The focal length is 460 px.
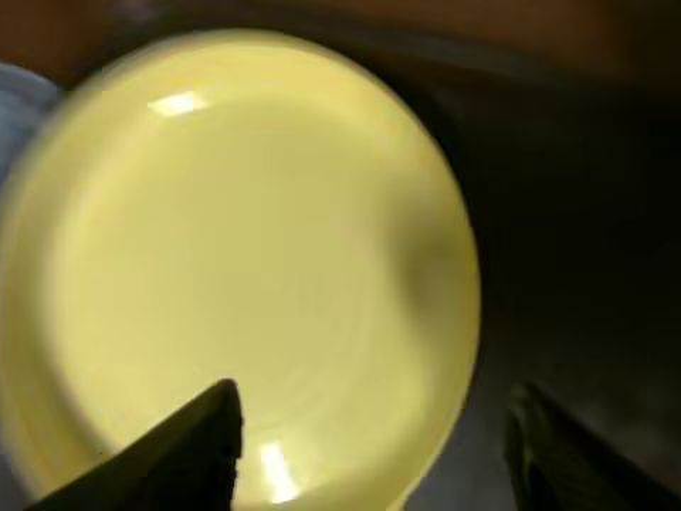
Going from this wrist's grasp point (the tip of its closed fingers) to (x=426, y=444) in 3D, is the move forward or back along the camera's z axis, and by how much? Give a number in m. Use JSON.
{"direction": "forward", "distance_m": 0.052}

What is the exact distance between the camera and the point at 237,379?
0.170 metres

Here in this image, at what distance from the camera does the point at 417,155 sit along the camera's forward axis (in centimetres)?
15.8

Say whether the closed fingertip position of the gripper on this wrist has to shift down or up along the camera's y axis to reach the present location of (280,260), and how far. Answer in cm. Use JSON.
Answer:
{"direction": "up", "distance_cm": 3.3}

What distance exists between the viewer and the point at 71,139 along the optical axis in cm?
17.9

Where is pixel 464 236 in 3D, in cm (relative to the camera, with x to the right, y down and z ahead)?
(4.2, -0.6, 15.3)

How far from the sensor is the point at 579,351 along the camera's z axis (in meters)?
0.143

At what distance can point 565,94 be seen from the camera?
0.490 feet

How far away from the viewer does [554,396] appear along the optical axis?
0.472 feet

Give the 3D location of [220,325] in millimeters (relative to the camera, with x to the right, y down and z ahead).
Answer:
(-44, 26, 173)

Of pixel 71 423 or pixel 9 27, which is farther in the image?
pixel 9 27

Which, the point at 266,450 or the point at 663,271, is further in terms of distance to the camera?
the point at 266,450

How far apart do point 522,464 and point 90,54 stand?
0.219m

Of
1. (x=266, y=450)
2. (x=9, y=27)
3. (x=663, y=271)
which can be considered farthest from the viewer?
(x=9, y=27)

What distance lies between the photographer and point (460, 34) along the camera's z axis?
15.9 centimetres

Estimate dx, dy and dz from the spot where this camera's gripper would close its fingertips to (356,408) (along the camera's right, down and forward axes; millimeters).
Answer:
(0, 18, 63)

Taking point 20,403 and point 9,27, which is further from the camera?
point 9,27

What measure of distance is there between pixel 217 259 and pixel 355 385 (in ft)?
0.226

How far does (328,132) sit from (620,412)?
0.441 ft

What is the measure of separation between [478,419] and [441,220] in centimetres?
6.7

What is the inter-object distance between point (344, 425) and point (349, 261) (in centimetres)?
5.6

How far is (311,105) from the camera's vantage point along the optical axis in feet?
0.553

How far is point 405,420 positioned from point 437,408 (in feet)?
0.038

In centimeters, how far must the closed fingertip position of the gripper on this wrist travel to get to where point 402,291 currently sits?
6.7

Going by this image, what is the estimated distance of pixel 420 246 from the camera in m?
0.157

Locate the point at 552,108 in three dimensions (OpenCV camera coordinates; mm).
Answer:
(72, -50, 150)

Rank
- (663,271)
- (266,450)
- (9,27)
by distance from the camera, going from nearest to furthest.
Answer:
(663,271) → (266,450) → (9,27)
